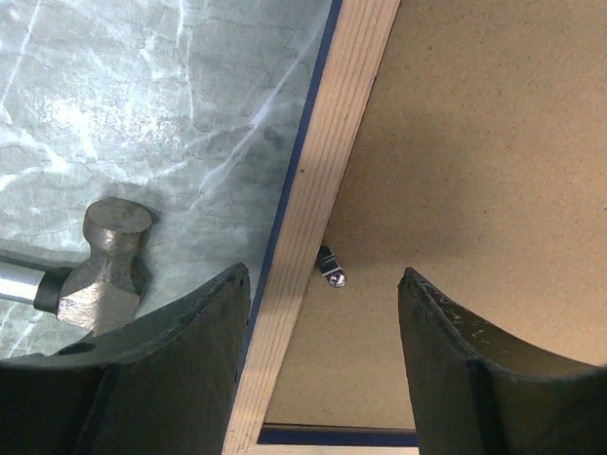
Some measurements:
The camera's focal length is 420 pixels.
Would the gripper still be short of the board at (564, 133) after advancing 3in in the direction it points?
no
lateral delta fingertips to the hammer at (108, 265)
Roughly 71mm left for the hammer at (108, 265).
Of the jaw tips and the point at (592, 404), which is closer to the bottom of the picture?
The point at (592, 404) is closer to the bottom edge than the jaw tips.
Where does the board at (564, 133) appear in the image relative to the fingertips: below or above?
The board at (564, 133) appears above the fingertips in the image.
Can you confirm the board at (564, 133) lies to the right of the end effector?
yes
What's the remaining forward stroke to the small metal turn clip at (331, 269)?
8mm more.
